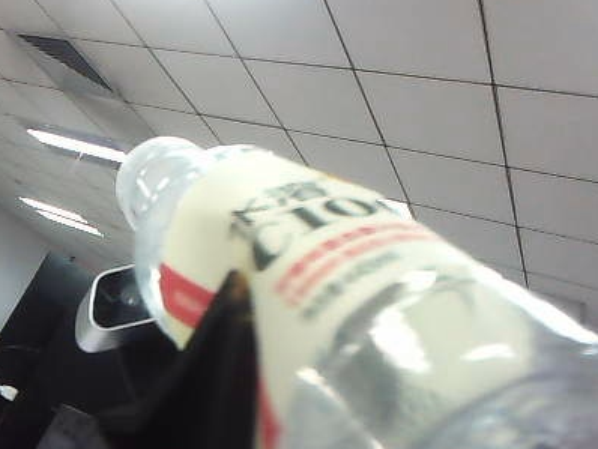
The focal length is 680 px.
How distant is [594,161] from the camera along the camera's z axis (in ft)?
9.28

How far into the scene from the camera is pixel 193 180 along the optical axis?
0.18 meters

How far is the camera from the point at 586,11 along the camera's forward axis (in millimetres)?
2187

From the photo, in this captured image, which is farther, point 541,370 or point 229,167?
point 229,167

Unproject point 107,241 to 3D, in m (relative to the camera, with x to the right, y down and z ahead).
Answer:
(-1.877, 0.161, 6.559)

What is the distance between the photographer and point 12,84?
4572 mm

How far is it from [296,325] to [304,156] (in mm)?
3673

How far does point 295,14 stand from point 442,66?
605 mm

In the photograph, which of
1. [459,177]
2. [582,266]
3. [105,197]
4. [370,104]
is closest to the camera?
[370,104]

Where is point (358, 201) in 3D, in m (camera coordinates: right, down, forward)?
(0.012, -0.005, 0.145)

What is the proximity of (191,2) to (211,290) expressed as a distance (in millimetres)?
2940

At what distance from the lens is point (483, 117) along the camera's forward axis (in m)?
2.85

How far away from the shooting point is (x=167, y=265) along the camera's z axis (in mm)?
174

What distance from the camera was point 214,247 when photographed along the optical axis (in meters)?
0.16

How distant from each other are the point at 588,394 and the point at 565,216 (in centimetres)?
337.9

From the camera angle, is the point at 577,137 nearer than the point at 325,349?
No

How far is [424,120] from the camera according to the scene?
3032 mm

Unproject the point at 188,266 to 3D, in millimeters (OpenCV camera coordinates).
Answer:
(-27, 10, 166)

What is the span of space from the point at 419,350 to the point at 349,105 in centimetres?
310.9

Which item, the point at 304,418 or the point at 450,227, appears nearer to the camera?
the point at 304,418

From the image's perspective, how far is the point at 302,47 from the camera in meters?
2.89

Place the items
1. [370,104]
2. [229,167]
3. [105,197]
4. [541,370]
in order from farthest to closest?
1. [105,197]
2. [370,104]
3. [229,167]
4. [541,370]
